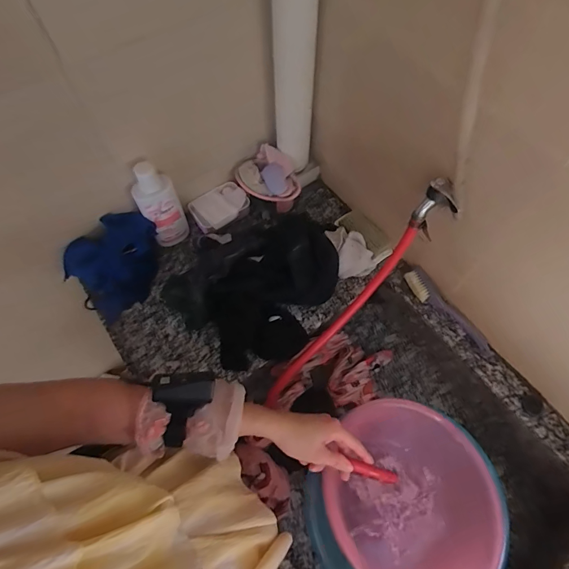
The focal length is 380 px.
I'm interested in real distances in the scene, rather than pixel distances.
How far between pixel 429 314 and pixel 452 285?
83 millimetres

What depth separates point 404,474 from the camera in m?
0.661

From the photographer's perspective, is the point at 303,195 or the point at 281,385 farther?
the point at 303,195

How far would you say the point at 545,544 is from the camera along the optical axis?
71.6cm

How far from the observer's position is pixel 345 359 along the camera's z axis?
0.862 m

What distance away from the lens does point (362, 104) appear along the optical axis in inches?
31.89

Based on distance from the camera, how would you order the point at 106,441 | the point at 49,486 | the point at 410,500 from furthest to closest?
the point at 410,500 → the point at 106,441 → the point at 49,486

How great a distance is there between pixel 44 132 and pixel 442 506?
894 millimetres

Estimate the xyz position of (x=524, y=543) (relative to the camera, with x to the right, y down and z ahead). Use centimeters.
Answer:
(46.3, 50.1, 73.4)

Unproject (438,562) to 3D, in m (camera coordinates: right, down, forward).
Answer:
(0.253, 0.457, 0.625)

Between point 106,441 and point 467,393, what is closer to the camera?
point 106,441

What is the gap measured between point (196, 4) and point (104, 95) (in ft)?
0.636

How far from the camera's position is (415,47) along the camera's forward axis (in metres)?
0.723

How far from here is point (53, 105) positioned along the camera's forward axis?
0.549m

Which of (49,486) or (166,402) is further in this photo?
(166,402)

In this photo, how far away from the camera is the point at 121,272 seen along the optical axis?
0.756m

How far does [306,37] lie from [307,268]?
1.388 ft

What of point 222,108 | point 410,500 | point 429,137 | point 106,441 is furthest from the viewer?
point 429,137

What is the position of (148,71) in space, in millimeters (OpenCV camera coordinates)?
(-218, -342, 610)

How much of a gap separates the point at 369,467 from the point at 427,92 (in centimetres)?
72.1

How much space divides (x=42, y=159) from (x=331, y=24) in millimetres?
542

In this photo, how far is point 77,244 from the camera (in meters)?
0.735

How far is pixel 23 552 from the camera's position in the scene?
0.230m
